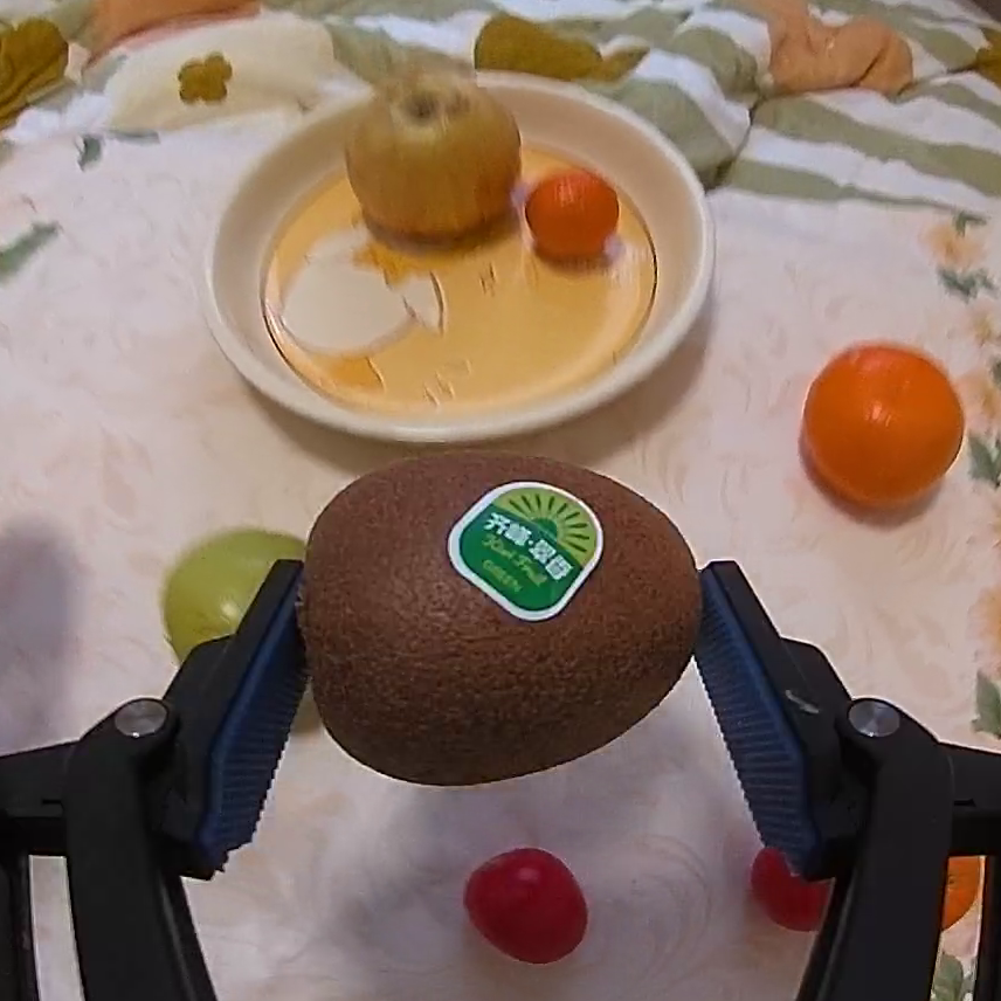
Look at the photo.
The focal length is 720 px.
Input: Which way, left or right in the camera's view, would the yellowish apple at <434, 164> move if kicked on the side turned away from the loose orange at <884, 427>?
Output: Right.
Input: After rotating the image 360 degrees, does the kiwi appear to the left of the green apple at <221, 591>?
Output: No.
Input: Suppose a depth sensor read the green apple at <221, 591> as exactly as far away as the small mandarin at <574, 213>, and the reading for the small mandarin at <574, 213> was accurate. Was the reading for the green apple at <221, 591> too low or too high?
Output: Too high.
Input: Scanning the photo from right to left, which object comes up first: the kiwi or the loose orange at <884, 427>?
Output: The loose orange.
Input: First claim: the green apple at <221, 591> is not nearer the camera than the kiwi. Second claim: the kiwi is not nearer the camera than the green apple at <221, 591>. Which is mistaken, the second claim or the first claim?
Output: The second claim.
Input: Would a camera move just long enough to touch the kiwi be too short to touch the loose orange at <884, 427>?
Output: Yes.
